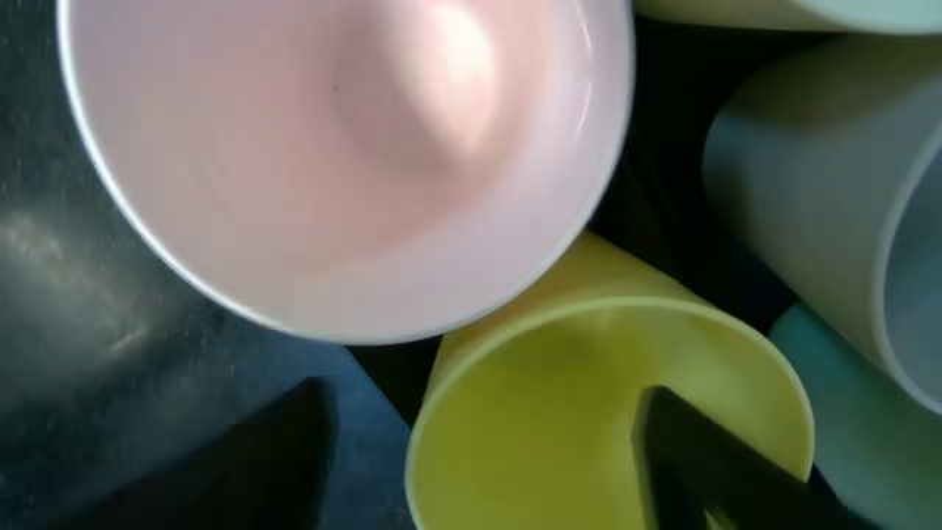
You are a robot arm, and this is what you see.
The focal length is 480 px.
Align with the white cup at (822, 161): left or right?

Right

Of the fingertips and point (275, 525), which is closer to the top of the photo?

The fingertips

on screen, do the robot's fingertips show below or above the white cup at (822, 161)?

Below

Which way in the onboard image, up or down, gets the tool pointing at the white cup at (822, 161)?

Up

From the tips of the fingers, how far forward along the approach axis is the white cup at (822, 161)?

Around 26mm

